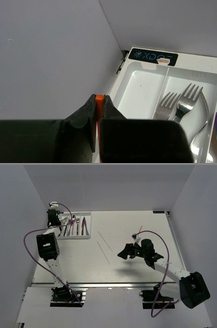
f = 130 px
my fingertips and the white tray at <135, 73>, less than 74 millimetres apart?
No
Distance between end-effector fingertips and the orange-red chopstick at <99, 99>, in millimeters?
~26 millimetres
